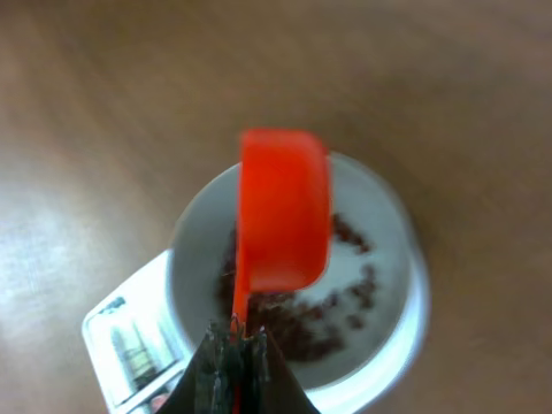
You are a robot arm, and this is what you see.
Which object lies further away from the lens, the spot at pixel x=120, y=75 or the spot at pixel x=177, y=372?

the spot at pixel x=120, y=75

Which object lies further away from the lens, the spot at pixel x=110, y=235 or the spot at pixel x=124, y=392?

the spot at pixel x=110, y=235

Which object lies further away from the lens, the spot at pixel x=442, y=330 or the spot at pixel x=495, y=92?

the spot at pixel x=495, y=92

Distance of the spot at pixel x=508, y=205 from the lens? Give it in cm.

approximately 25.1 cm

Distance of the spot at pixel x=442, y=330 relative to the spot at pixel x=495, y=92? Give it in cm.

approximately 17.8 cm

